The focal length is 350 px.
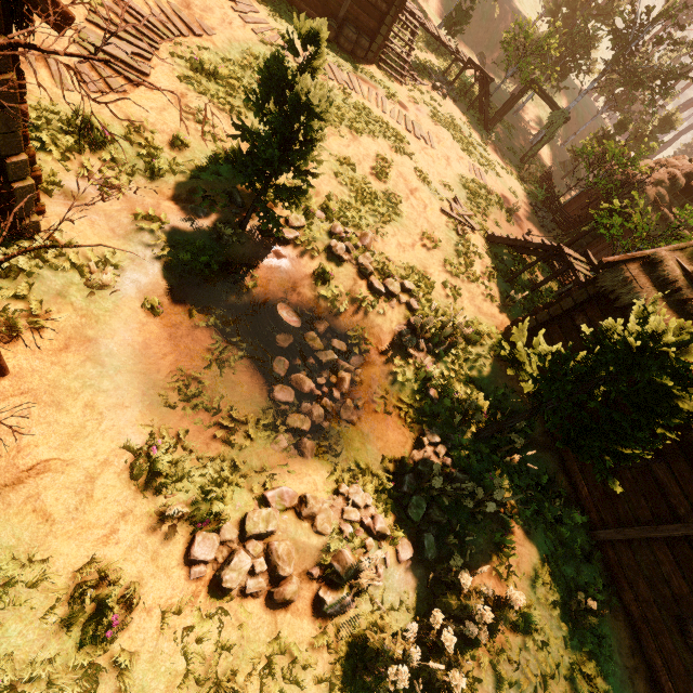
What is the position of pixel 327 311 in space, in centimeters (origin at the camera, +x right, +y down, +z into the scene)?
(-52, -96, 948)

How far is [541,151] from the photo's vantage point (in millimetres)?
33031

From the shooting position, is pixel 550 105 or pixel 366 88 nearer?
pixel 366 88

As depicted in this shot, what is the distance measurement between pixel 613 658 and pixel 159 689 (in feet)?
28.4

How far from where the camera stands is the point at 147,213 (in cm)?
749

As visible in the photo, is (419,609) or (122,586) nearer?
(122,586)

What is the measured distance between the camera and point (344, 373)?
8.61m

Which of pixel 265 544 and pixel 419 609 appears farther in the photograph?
pixel 419 609

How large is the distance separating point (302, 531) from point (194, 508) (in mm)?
1825

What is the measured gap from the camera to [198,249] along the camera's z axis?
7766mm

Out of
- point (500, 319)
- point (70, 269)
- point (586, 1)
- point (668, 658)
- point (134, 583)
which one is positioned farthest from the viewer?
point (586, 1)

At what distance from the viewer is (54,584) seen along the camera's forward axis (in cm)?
412

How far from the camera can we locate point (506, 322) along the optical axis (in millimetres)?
11789

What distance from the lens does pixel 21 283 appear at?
17.9 ft

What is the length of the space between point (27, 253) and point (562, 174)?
4244cm

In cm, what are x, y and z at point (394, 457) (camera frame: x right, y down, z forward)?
(116, 266, 831)

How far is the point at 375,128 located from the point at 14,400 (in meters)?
14.2

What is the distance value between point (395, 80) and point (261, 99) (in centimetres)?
1441

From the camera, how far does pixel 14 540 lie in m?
4.23

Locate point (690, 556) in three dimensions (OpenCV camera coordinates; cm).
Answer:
(721, 440, 727)

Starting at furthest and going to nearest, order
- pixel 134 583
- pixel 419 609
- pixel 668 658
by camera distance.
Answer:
pixel 668 658
pixel 419 609
pixel 134 583

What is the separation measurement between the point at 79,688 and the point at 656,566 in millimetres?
10597

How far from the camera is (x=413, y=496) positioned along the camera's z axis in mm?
7535
